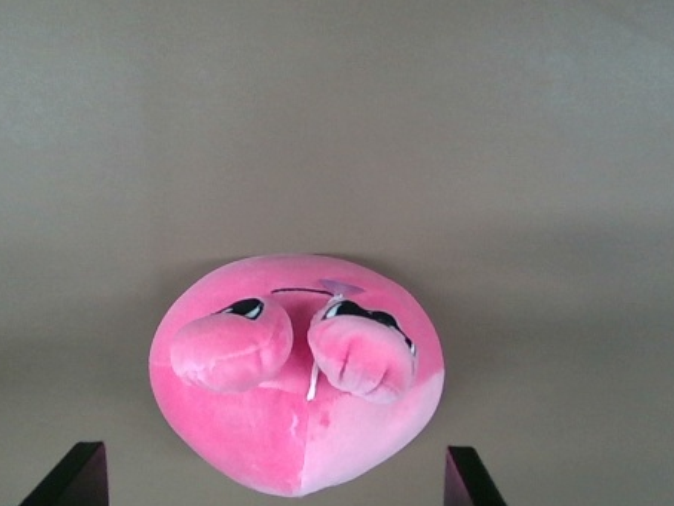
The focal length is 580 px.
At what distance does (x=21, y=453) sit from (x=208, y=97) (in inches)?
12.64

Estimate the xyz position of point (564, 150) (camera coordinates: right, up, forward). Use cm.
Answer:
(16.6, 7.5, 42.1)

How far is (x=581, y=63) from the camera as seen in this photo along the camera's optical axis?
1.346 ft

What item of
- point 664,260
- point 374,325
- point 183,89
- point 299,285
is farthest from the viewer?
point 664,260

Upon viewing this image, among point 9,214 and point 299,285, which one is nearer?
point 299,285

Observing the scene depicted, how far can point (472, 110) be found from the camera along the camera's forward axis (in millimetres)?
414

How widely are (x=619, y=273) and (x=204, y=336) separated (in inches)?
13.16

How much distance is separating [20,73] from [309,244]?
24.0 cm

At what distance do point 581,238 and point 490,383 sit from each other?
131 mm

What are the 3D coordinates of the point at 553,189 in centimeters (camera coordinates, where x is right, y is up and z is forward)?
(15.9, 4.7, 42.6)

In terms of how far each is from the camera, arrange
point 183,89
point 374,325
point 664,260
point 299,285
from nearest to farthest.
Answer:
point 374,325 → point 299,285 → point 183,89 → point 664,260

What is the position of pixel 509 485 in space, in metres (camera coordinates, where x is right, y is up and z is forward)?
(0.141, -0.190, 0.471)

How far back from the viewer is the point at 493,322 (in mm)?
444

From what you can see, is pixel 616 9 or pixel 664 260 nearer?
pixel 616 9

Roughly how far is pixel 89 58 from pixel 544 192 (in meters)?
0.341

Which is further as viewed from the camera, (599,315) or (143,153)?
(599,315)

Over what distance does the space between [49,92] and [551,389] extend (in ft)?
1.438

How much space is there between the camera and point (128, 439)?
1.486 ft

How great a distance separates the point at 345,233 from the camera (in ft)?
1.402

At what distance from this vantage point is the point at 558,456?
1.532ft

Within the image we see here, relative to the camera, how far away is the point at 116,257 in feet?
1.395

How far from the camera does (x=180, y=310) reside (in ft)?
1.146

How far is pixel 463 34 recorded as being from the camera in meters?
0.404
